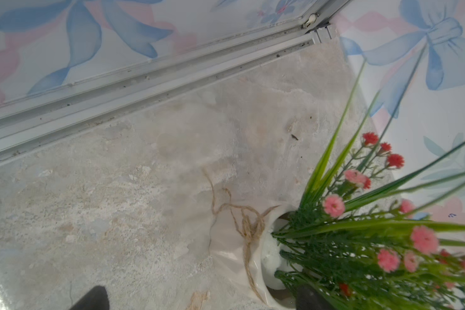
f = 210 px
How much reach is still needed along the approach axis to get level with the potted gypsophila? -> approximately 34mm
Do I correct left or right to get aligned with the potted gypsophila? -> right
